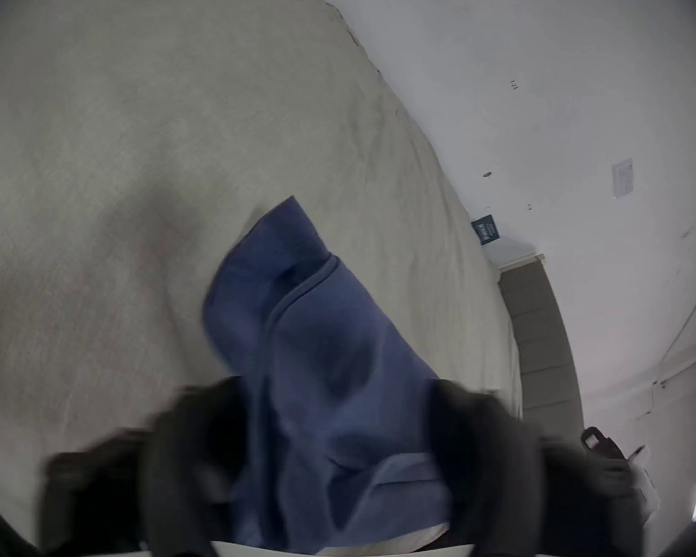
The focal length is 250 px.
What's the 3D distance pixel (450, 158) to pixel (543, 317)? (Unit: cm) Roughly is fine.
86 centimeters

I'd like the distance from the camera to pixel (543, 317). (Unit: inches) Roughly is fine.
38 inches

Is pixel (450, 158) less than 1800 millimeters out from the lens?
yes

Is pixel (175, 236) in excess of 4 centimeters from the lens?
yes

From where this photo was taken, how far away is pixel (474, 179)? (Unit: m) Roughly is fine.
1.04 meters

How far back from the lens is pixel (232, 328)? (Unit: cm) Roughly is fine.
11 centimeters

